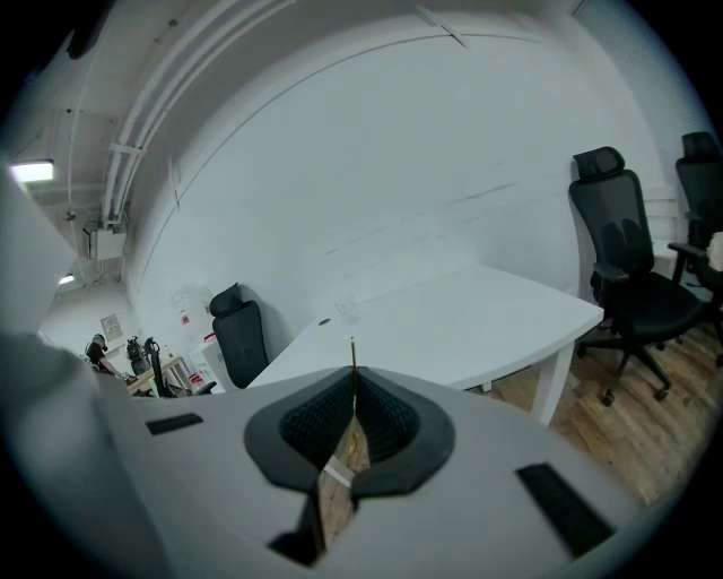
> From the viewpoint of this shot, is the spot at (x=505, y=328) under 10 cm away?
no
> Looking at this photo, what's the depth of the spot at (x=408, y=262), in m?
0.795 m
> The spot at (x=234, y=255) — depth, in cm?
101.0 cm
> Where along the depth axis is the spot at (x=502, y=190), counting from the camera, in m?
0.612 m
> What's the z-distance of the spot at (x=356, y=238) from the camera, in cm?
81.7 cm
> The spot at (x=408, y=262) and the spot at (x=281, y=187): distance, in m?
0.802 m
